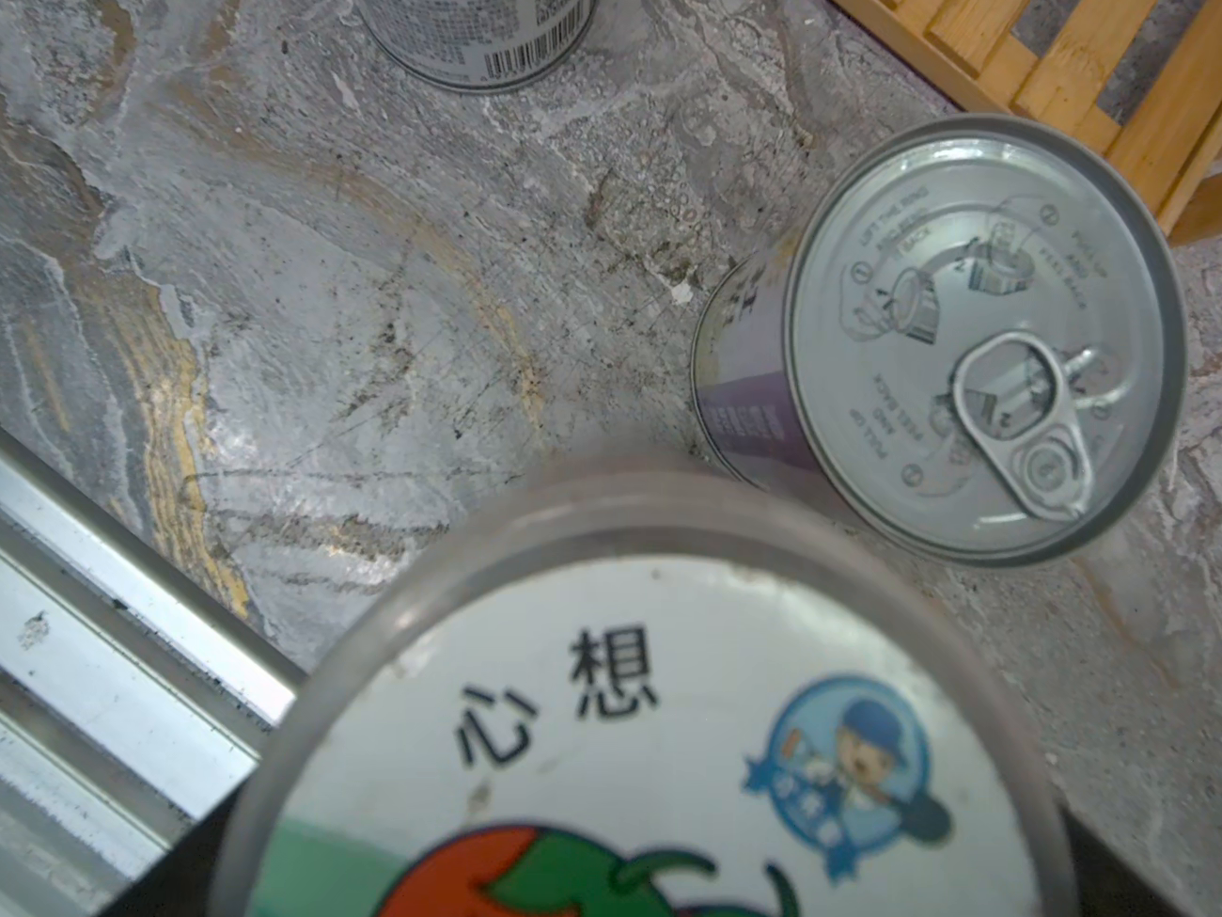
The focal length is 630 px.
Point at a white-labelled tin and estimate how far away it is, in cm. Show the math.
Location: (974, 263)
Edges: (875, 527), (1041, 126)
Span in the image = √((1041 - 875)² + (527 - 126)²) = 434 px
Real span ≈ 7.6 cm
Distance from the camera = focal length × real span / span in the image = 630 × 7.6 / 434 = 11.0 cm
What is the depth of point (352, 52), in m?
0.187
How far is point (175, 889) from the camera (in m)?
0.061
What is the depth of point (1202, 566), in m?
0.202
